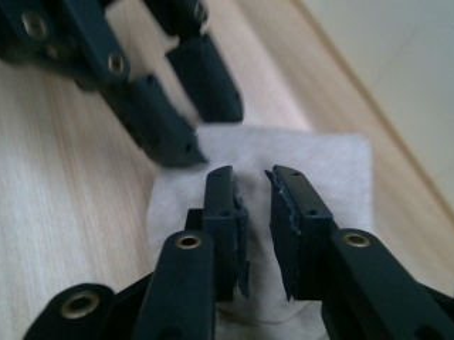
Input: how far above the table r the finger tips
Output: 25 millimetres
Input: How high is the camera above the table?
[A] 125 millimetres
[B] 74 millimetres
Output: A
